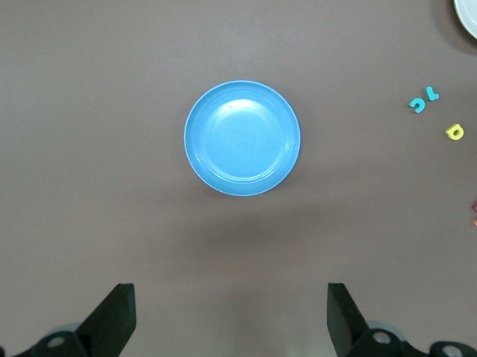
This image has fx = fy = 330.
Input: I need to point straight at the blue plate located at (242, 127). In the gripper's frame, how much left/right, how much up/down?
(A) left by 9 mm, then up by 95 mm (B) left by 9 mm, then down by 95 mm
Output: A
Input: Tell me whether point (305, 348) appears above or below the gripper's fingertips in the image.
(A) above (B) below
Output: B
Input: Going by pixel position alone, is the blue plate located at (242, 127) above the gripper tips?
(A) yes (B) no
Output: A
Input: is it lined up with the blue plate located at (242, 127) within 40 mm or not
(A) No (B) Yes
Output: A
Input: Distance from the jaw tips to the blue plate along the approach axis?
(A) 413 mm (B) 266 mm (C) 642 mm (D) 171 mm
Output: A
